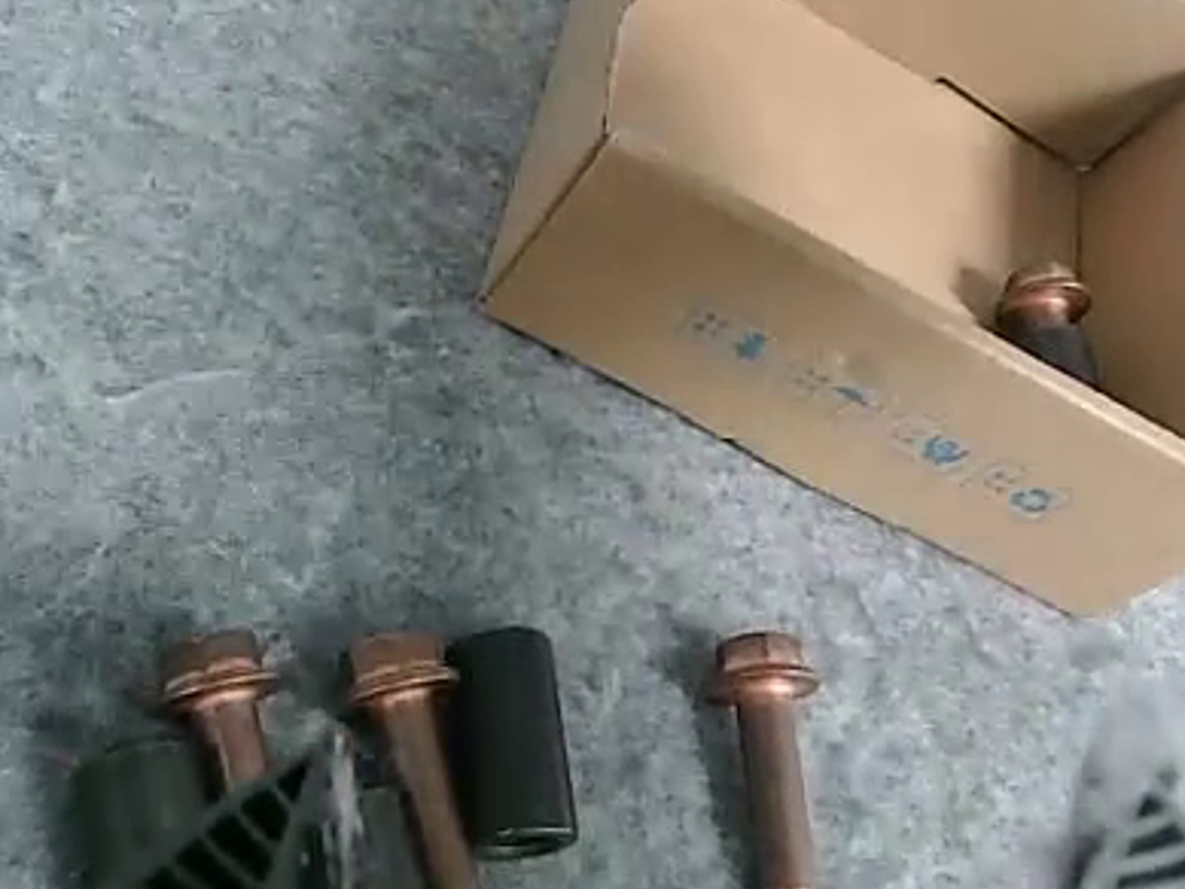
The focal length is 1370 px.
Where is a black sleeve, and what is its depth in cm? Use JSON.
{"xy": [510, 741], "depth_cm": 20.7}
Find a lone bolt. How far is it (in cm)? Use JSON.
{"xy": [778, 844], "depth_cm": 22.6}
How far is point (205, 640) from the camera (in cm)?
19.5
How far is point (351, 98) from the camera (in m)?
0.272
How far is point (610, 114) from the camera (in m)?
0.221
